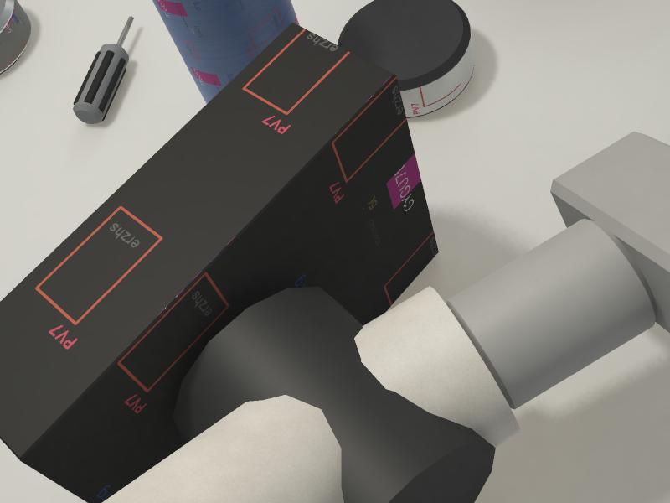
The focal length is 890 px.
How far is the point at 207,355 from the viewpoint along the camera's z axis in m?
0.359

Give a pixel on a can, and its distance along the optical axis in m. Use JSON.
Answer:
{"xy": [415, 49], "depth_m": 0.546}

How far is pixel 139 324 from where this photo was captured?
34.5 centimetres

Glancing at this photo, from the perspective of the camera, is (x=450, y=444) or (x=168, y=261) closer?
(x=450, y=444)

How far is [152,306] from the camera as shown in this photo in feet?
1.143

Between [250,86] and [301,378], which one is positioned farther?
[250,86]

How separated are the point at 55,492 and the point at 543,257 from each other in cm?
29.7

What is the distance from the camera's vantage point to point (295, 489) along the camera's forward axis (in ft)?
0.979

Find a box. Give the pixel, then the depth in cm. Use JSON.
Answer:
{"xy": [208, 253], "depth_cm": 35.6}

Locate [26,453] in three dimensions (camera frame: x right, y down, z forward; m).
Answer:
(-0.114, 0.075, 0.327)

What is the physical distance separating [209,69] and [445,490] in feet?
0.954

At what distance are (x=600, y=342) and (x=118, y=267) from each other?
0.197 metres

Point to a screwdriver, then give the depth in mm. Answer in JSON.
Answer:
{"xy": [102, 80], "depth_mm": 618}

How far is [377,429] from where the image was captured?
1.067 ft

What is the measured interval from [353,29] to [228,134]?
210 millimetres

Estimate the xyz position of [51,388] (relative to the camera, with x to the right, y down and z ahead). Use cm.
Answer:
(-10.9, 5.2, 33.9)

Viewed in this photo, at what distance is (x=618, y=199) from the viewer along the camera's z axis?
0.367 metres

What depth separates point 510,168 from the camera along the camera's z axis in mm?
527

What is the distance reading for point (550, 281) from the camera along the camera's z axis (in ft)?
1.150

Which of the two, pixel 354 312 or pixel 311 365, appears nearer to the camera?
pixel 311 365
